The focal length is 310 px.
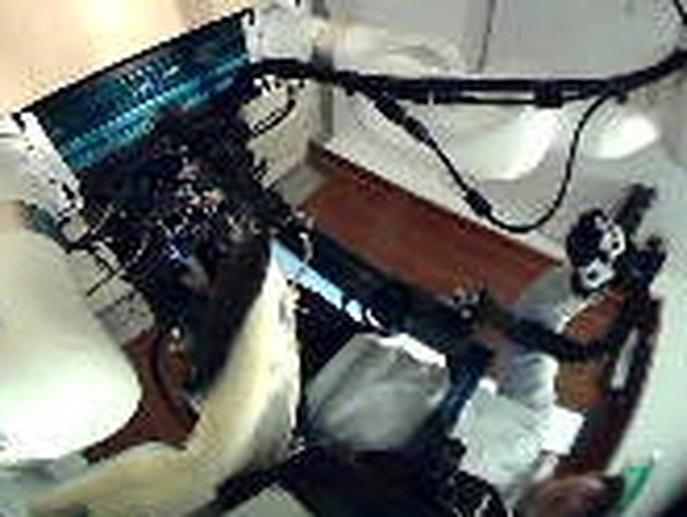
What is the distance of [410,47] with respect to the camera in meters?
0.316

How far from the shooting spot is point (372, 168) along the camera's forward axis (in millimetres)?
1720

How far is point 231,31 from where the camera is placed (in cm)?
34.9

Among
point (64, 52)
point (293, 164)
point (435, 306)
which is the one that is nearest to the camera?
point (64, 52)

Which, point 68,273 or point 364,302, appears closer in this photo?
point 68,273

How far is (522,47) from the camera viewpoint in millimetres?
879

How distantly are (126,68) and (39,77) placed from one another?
124 millimetres

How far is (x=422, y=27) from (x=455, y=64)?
3.164 ft

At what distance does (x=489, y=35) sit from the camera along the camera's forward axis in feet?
2.954

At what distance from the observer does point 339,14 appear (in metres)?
1.131

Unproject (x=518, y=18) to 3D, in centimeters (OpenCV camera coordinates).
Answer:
(64.7, -70.1, 79.7)

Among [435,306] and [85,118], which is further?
[435,306]

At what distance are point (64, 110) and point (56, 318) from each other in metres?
0.265

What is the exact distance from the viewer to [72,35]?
182mm

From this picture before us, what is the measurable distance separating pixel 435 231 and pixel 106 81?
1569mm

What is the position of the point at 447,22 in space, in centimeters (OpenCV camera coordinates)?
(43.6, -80.8, 93.6)

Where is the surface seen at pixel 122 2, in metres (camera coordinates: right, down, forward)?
(-0.227, -0.227, 0.192)

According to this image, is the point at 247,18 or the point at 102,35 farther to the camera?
the point at 247,18

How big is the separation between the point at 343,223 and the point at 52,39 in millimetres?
1584

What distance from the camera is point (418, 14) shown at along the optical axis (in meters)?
0.961

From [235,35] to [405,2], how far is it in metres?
0.960

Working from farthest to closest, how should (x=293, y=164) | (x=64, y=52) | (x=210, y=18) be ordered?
(x=293, y=164) > (x=210, y=18) > (x=64, y=52)

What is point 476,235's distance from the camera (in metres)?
1.621
